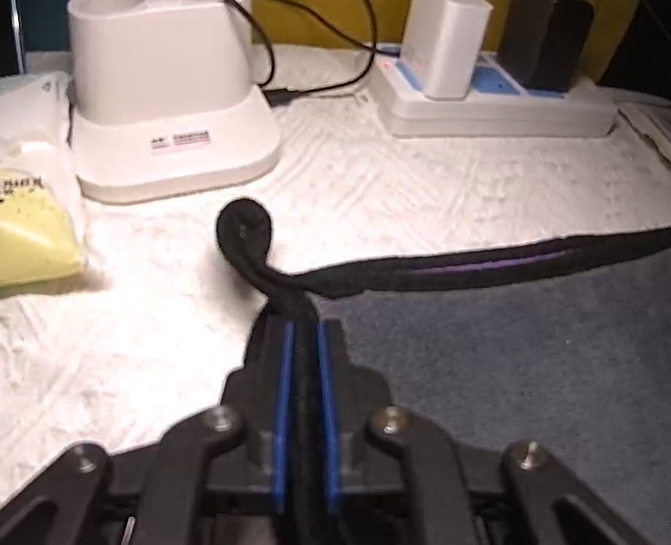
Along the camera's viewing axis, the grey towel at (x=557, y=370) is 143 millimetres out.
The range from the camera to the power strip at (x=492, y=109) is 235 millimetres.
The estimated depth of the spot at (x=638, y=217) from the camera is 225 millimetres.
Between the spot at (x=254, y=449) and the spot at (x=24, y=422), the greater distance from the camera belongs to the spot at (x=24, y=422).
The distance from the camera to the spot at (x=249, y=160) is 190 millimetres.
The distance between the lens and the spot at (x=14, y=164) is 130 millimetres.
Along the camera's viewing axis, the spot at (x=455, y=83) is 217 millimetres out.
Looking through the camera, the spot at (x=426, y=346) is about 144 millimetres away.
